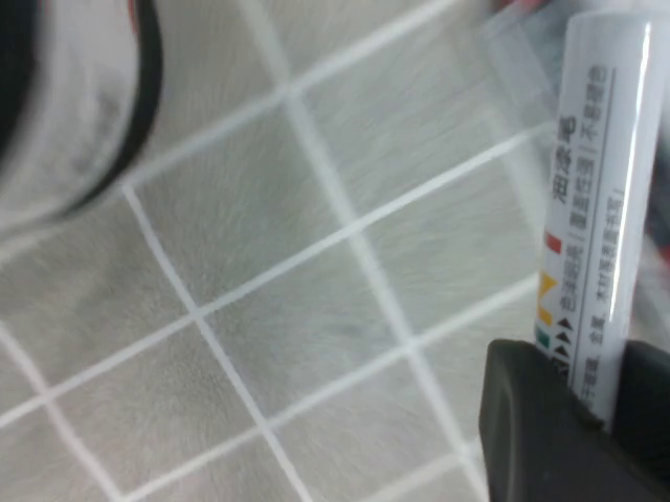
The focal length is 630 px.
The surface at [523, 299] from the surface at [43, 452], distance? Tell me briefly. I get 14.4 centimetres.
Let me know the depth of the surface at [523, 299]. Tell me briefly. I'd say 18.0 centimetres.
Straight-line distance, the surface at [533, 306] to the surface at [275, 323]? Tell me briefly. That's roughly 7.3 centimetres.
